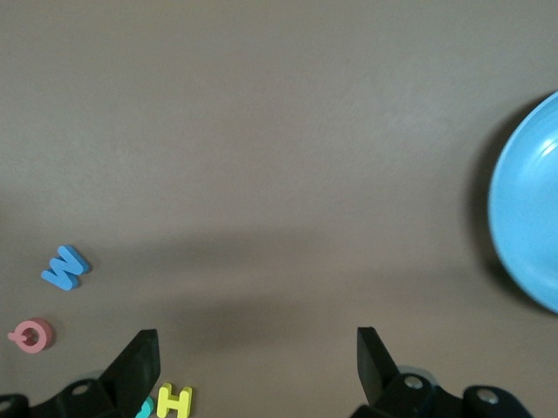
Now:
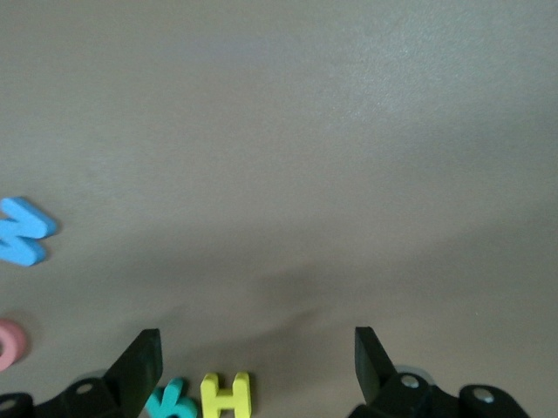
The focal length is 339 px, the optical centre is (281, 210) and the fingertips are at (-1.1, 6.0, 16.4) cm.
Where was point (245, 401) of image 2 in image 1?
[186, 405]
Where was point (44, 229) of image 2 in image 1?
[82, 269]
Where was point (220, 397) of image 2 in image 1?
[170, 400]
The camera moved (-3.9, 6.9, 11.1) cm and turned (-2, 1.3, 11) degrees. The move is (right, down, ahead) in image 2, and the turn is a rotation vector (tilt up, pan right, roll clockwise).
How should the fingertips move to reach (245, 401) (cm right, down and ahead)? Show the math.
Match in image 1: (186, 405)
Lens distortion: small
With the camera's turn undone = (186, 405) rotated by (2, -1.3, -11) degrees = (217, 406)
Disparity in x = 217 − 245 = -28 px
Pixels from centre = 217 − 281 = -64 px
Depth = (focal length × move right − pixels from centre × move ahead) / disparity = (339 × (-3.9) − (-64) × 11.1) / (-28) = (-1322.1 − (-710.4)) / (-28) = -611.7 / (-28) = 21.8 cm
Right of the camera = (x − centre x) × depth / focal length = (245 − 281) × 21.8 / 339 = -2.3 cm
Down from the camera = (y − centre y) × depth / focal length = (401 − 210) × 21.8 / 339 = 12.3 cm
From the fingertips = (right, down, depth) − fingertips = (-2.3, 12.3, 21.8) − (-1.1, 6.0, 16.4) = (-1.2, 6.3, 5.4) cm
Between the fingers? no
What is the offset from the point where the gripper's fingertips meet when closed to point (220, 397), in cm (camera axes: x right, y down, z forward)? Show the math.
Match in image 1: (170, 400)
Lens distortion: small, but the point shifts too little to triangulate reliably
Depth ≈ 21.0 cm
Right of the camera = (x − centre x) × depth / focal length = (220 − 281) × 21.0 / 339 = -3.8 cm
Down from the camera = (y − centre y) × depth / focal length = (397 − 210) × 21.0 / 339 = 11.6 cm
From the fingertips = (right, down, depth) − fingertips = (-3.8, 11.6, 21.0) − (-1.1, 6.0, 16.4) = (-2.7, 5.6, 4.6) cm
Between the fingers? no
